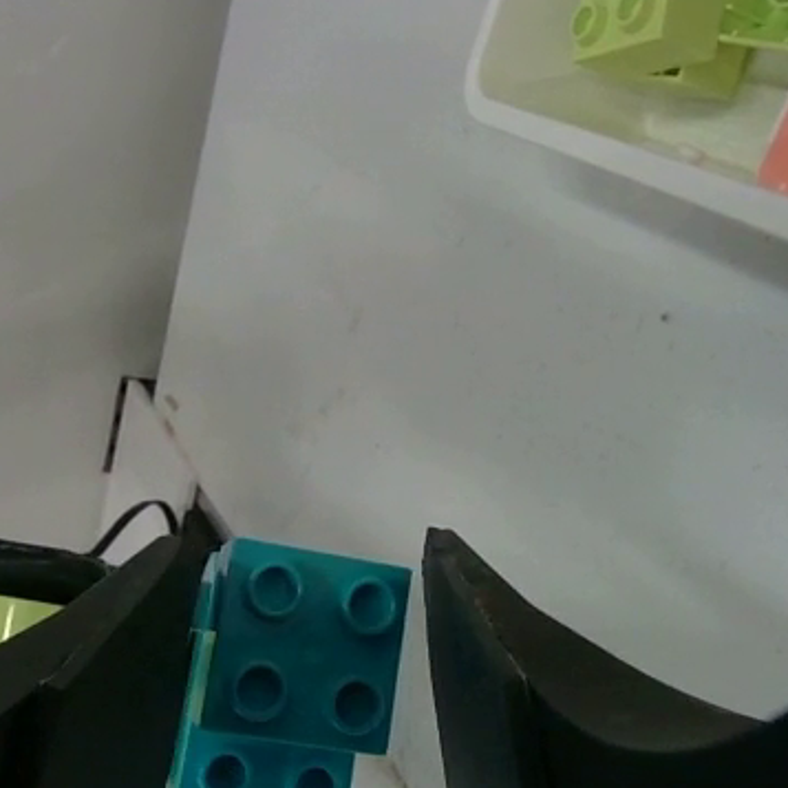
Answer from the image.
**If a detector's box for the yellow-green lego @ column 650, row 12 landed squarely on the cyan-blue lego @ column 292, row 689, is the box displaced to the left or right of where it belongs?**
left

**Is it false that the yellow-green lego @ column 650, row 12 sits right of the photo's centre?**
no

